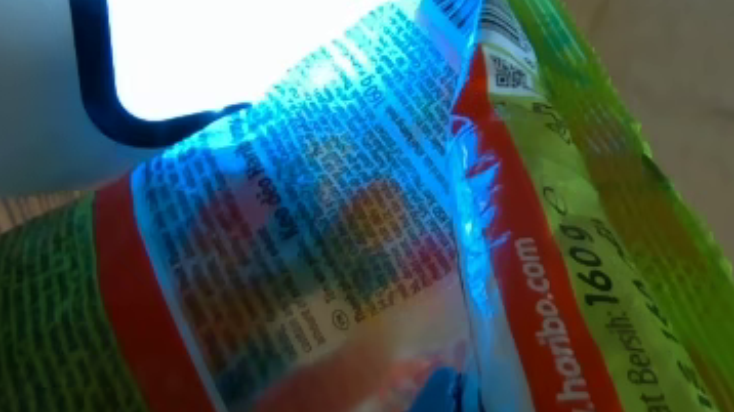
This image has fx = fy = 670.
**Question:** Need to know how much deeper the spot at pixel (689, 37) is than the spot at pixel (27, 138).
**Answer:** 70 mm.

**Question:** How far off is the spot at pixel (392, 406) from whoever took this picture?
**Answer:** 95 mm.

**Question:** How far are the spot at pixel (27, 138) and the spot at pixel (726, 7) from each other?
**Answer:** 196 mm.

**Question:** distance from camera to the spot at pixel (54, 117)?
**Answer:** 138 mm.

**Question:** depth check: the spot at pixel (726, 7) vs the spot at pixel (37, 1), which is farther
**Answer:** The spot at pixel (726, 7).

